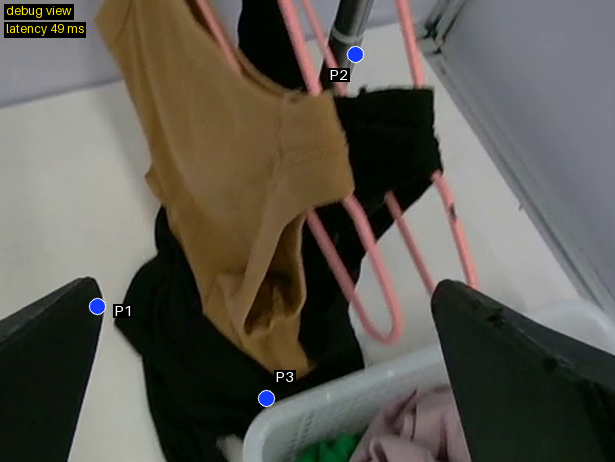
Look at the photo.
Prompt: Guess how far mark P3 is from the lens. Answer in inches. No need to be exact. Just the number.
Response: 19

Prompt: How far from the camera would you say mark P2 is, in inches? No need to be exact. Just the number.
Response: 16

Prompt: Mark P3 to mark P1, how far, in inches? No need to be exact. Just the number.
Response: 15

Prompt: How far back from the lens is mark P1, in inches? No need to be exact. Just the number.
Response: 6

